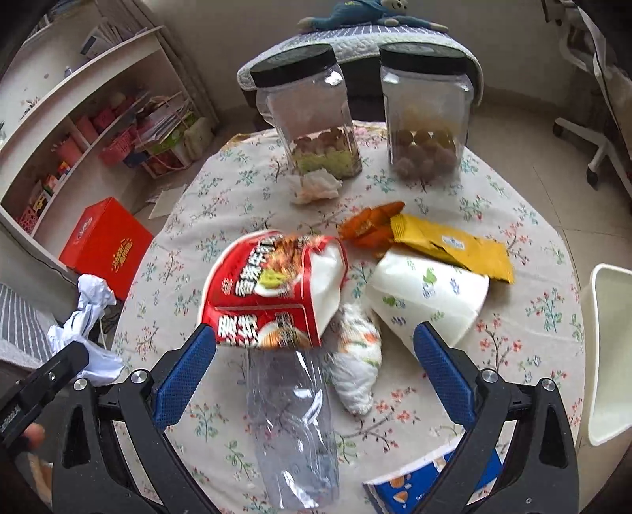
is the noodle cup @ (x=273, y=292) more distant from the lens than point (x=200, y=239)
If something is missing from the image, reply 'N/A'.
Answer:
no
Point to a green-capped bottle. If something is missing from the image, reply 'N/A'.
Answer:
N/A
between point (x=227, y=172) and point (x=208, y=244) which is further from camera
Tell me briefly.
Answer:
Point (x=227, y=172) sits farther back.
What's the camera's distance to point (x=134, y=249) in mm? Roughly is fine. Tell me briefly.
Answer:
Its depth is about 642mm.
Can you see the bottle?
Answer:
yes
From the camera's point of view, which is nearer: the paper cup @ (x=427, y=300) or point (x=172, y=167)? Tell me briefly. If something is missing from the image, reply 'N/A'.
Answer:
The paper cup @ (x=427, y=300) is closer.
